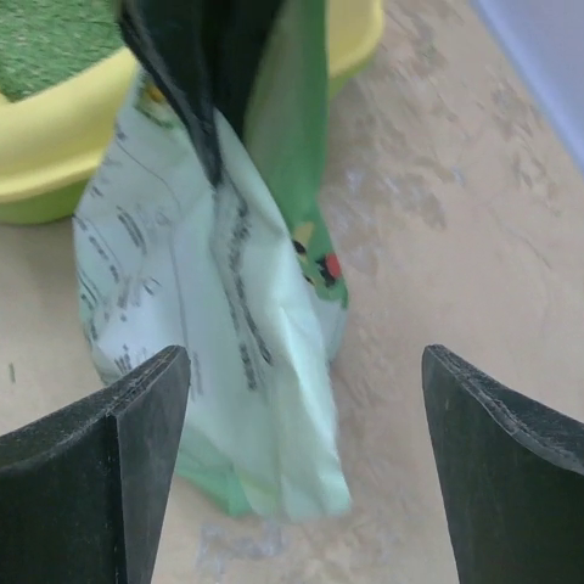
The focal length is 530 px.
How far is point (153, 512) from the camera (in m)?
0.117
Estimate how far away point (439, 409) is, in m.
0.130
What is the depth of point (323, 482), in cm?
17.9
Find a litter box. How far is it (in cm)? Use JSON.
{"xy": [1, 155], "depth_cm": 27.9}
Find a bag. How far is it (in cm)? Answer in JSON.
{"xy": [195, 282], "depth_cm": 24.1}
